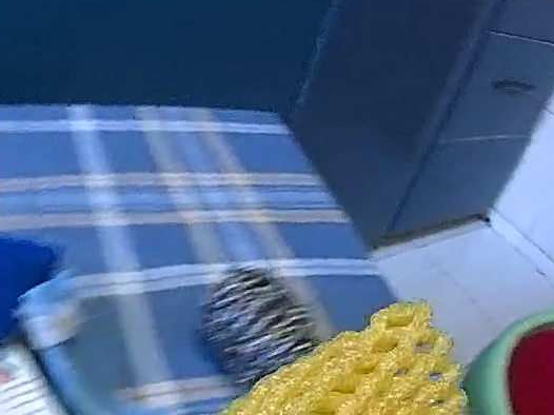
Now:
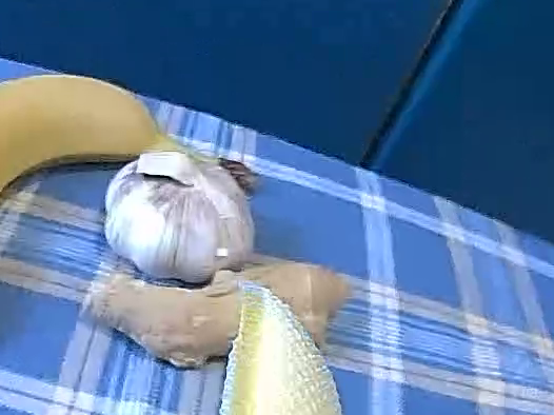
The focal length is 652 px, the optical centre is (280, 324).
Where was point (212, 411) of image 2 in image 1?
out of view
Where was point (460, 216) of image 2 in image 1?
out of view
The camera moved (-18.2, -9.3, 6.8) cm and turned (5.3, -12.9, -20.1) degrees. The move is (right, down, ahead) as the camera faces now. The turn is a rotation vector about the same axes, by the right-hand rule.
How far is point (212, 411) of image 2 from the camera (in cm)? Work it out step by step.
Same point in image 1: out of view, so can't triangulate
Depth by eye ≈ 20.4 cm
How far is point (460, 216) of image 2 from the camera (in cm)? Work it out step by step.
Same point in image 1: out of view, so can't triangulate
Depth by eye ≈ 34.4 cm
